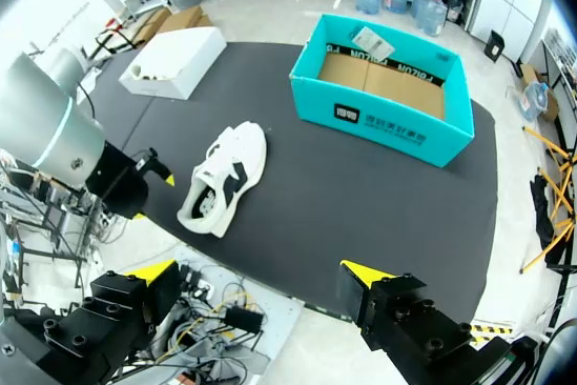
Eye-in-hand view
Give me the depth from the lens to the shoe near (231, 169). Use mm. 468 millimeters
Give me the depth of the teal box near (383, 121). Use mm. 397 millimeters
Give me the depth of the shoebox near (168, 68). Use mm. 636 millimeters
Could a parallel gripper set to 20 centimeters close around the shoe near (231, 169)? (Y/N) Y
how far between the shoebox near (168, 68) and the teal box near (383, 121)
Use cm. 66.7 centimeters
